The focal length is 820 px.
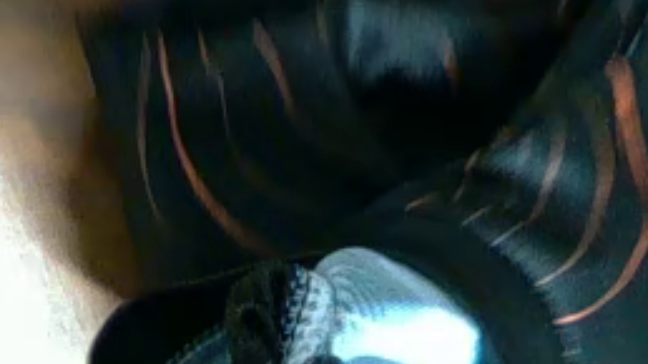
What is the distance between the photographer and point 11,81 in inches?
5.28

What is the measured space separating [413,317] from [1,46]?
79 mm

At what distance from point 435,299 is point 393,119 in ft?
0.165

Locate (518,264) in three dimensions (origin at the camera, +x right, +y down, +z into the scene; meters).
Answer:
(0.033, 0.014, 0.141)

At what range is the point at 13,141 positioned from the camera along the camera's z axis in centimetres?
13.8

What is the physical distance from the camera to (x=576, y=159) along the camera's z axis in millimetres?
154

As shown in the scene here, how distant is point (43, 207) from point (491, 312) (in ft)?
0.259

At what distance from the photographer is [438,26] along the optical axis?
0.166 metres

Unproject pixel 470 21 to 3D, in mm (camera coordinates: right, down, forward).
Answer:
(31, -34, 170)

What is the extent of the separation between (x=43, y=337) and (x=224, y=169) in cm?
4.8

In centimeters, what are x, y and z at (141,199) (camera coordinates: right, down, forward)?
(-3.3, 0.3, 14.6)

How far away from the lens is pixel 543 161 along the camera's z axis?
15.0 centimetres

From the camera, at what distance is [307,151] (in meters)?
0.151

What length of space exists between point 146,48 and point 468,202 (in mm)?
62

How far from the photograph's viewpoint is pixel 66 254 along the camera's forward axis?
15.1 centimetres

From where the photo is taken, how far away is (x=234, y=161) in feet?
0.480

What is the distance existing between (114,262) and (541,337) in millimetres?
79

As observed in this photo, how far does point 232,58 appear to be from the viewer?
5.78 inches
